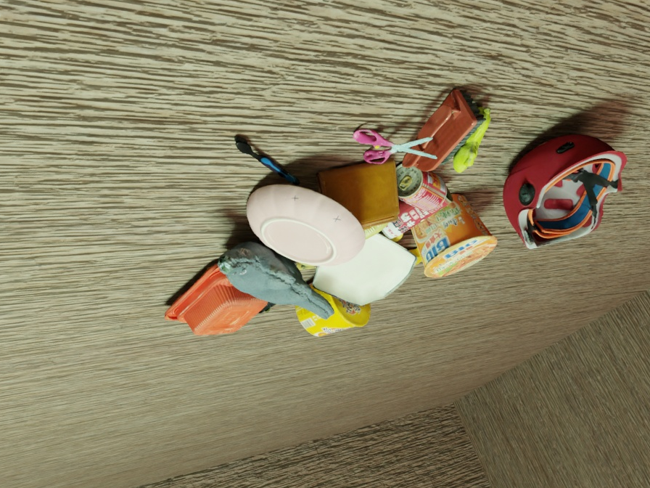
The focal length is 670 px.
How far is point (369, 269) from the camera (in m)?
1.27
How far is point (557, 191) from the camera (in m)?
1.14
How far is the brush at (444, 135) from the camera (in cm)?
99.7
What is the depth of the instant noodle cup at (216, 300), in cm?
124.4
